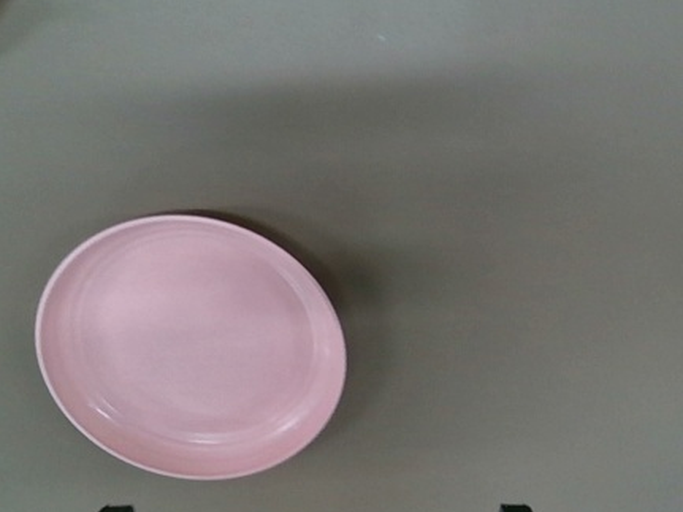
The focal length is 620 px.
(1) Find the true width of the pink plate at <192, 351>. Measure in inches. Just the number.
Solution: 7.7
